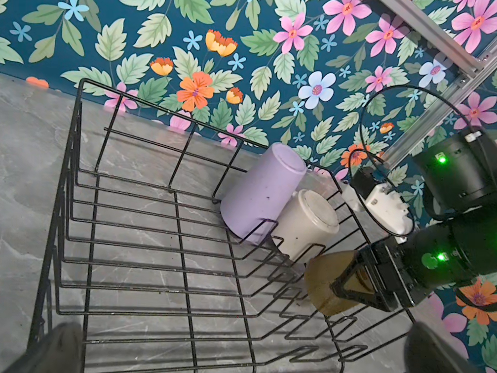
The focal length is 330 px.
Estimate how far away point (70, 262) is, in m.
0.357
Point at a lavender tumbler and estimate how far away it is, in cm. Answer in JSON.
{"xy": [254, 202], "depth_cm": 47.3}
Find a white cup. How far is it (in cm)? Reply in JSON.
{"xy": [307, 220], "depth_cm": 49.2}
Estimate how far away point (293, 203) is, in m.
0.513
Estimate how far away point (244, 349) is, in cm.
40.6
